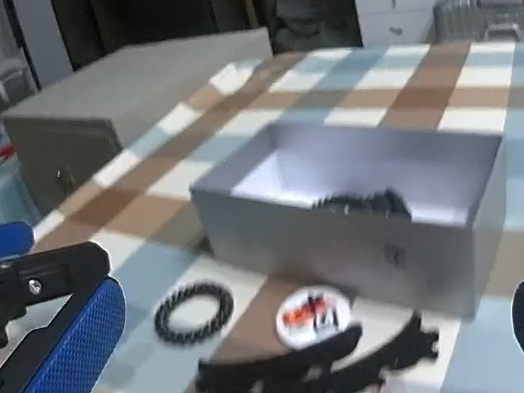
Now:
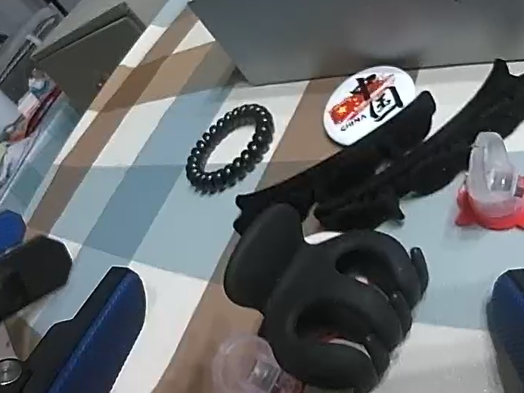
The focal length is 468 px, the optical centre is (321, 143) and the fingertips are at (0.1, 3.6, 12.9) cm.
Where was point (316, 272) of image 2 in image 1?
out of view
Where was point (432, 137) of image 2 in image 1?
[354, 360]
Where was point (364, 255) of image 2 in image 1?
out of view
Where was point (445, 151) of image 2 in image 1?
[362, 372]
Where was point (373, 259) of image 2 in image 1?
out of view
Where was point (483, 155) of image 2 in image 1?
[387, 386]
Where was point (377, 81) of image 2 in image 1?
[323, 301]
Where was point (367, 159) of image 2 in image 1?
[304, 364]
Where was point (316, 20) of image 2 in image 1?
[285, 240]
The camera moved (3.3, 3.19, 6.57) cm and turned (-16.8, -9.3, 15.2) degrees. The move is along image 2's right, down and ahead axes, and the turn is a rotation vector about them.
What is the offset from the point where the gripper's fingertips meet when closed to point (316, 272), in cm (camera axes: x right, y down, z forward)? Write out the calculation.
Match in image 1: out of view, so can't triangulate
Depth ≈ 11.6 cm
Right of the camera = (x - centre x) * depth / focal length = (316 - 321) * 11.6 / 468 = -0.1 cm
Down from the camera = (y - centre y) * depth / focal length = (272 - 143) * 11.6 / 468 = 3.2 cm
Offset = (right, down, depth) - fingertips = (-0.1, 3.2, 11.6) - (0.1, 3.6, 12.9) = (-0.2, -0.4, -1.3) cm
Between the fingers? yes
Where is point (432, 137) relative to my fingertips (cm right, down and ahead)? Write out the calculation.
Match in image 1: (354, 360)
Lens distortion: too large to triangulate
Depth ≈ 15.7 cm
Right of the camera = (x - centre x) * depth / focal length = (432 - 321) * 15.7 / 468 = 3.7 cm
Down from the camera = (y - centre y) * depth / focal length = (137 - 143) * 15.7 / 468 = -0.2 cm
Offset = (right, down, depth) - fingertips = (3.7, -0.2, 15.7) - (0.1, 3.6, 12.9) = (3.6, -3.8, 2.8) cm
Between the fingers? no
